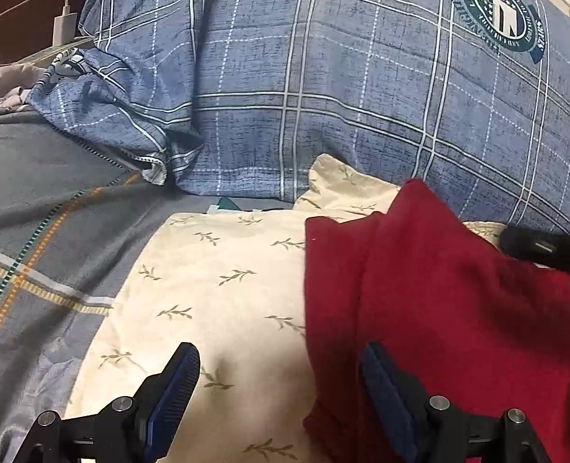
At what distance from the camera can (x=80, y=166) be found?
20.7cm

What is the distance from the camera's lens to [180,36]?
0.782 feet

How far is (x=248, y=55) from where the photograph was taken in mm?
261

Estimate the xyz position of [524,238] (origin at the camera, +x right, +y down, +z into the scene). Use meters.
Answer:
(0.134, -0.002, 0.120)

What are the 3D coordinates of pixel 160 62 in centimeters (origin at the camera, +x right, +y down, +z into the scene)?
(-13.2, -18.9, 25.2)

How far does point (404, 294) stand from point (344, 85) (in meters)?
0.210

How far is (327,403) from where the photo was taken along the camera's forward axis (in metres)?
0.124

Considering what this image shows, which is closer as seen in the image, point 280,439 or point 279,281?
point 280,439

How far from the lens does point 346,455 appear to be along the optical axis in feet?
0.339

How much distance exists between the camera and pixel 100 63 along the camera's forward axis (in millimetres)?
231

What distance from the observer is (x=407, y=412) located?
65mm

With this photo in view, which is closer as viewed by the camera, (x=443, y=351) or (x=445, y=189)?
(x=443, y=351)

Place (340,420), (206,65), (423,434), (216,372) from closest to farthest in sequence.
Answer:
(423,434), (340,420), (216,372), (206,65)

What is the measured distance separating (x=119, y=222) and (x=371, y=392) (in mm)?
242

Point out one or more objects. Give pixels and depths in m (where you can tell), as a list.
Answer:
- blue plaid quilt (369, 93): 0.260 m
- dark red garment (453, 326)
- cream leaf-print pillow (221, 307): 0.177 m

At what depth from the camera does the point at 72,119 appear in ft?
0.651

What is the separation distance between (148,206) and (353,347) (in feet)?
0.780

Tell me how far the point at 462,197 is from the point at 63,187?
39.7cm
